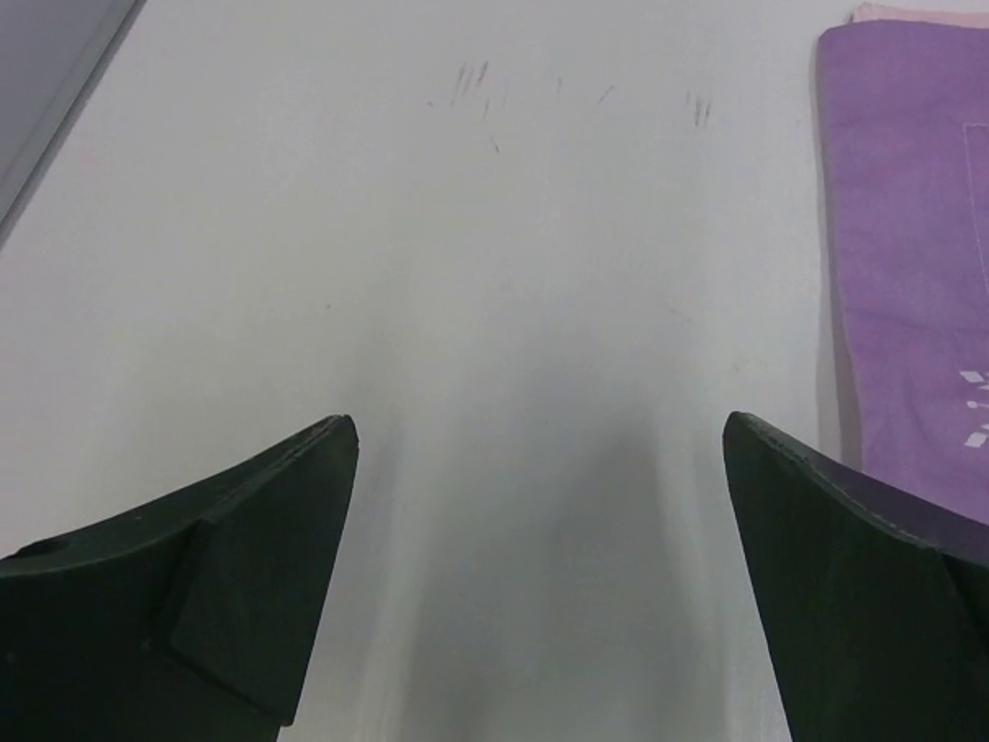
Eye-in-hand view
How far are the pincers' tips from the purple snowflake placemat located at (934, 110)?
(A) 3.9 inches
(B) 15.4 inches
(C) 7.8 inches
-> (C)
